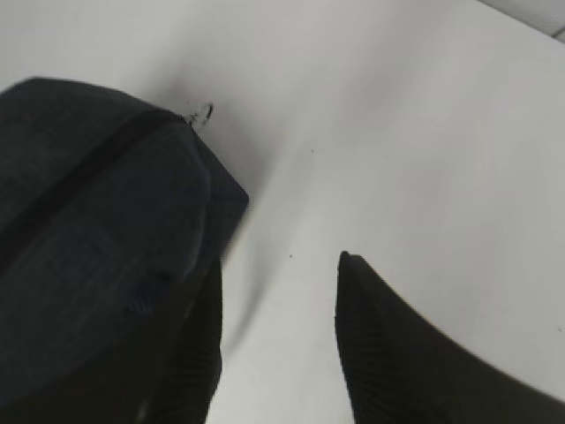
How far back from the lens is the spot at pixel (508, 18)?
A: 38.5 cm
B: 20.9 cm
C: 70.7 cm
A
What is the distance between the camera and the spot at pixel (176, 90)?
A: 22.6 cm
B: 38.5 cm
B
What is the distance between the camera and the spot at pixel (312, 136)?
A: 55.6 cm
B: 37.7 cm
B
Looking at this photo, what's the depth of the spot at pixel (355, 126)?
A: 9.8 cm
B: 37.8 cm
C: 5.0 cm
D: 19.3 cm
B
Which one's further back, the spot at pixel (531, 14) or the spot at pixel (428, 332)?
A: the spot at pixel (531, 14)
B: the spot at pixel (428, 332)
A
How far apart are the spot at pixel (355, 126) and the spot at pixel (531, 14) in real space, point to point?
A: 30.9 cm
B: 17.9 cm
B
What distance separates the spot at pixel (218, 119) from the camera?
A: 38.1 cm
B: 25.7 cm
A
